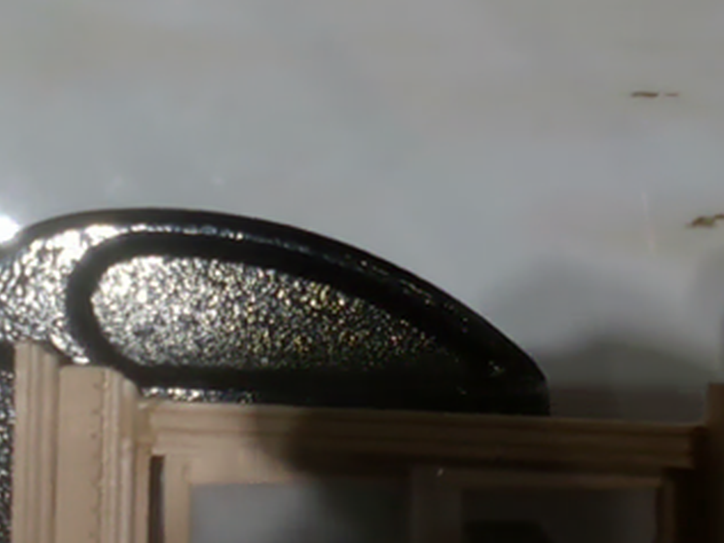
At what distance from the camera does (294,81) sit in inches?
9.42

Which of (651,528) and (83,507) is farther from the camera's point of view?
(651,528)

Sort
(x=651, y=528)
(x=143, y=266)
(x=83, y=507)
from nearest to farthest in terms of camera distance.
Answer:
1. (x=83, y=507)
2. (x=143, y=266)
3. (x=651, y=528)

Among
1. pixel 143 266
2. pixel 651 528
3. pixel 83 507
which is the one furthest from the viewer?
pixel 651 528

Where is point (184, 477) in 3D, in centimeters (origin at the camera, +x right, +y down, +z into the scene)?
(-3.6, 4.2, 20.9)

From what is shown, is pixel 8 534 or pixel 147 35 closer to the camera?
pixel 8 534

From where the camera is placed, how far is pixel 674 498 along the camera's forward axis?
219 millimetres

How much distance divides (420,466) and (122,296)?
7.1 centimetres

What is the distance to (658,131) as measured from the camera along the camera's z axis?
0.257 meters

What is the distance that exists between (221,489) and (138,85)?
9.1cm

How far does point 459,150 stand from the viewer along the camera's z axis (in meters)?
0.246

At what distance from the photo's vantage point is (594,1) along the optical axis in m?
0.256

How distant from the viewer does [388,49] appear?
244 millimetres

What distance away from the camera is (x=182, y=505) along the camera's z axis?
210 mm

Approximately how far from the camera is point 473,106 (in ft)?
0.813

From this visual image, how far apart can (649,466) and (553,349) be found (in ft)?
0.138

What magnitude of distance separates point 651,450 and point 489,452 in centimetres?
3.4

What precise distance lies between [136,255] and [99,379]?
3.0cm

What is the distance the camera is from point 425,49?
246 mm

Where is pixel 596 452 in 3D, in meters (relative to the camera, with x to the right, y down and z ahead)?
(0.048, 0.037, 0.211)

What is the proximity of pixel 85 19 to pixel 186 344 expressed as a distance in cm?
7.7

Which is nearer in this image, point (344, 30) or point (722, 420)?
point (722, 420)

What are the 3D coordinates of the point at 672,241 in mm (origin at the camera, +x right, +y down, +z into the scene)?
(75, -7, 256)
